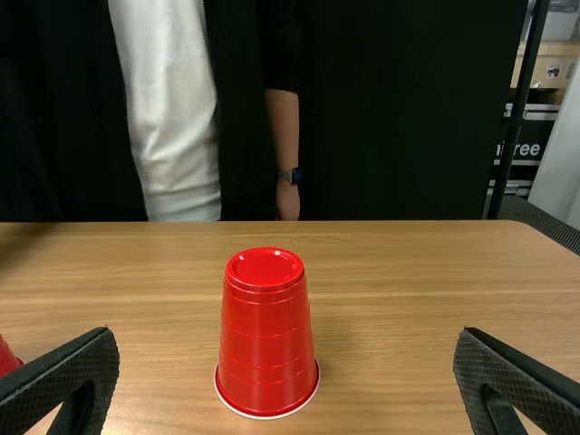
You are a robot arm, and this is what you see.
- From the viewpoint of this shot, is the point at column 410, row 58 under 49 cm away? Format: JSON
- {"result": false}
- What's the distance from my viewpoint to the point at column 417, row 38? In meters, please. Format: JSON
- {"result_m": 0.811}
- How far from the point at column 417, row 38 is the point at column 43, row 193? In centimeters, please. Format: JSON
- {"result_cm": 87.7}
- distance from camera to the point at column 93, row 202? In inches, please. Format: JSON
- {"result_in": 27.1}
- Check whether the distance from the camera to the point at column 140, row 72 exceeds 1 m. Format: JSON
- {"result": false}
